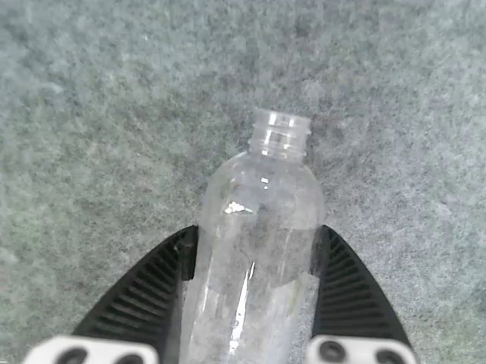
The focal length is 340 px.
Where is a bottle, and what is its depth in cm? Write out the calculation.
Location: (250, 287)
Opposite edges: (200, 232), (311, 253)
Apparent size = √((311 - 200)² + (253 - 232)²) = 113 px
Physical size ≈ 4.6 cm
Depth = focal length × physical size / apparent size = 340 × 4.6 / 113 = 13.8 cm
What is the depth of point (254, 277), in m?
0.137
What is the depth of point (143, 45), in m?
0.123
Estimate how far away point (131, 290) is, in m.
0.093
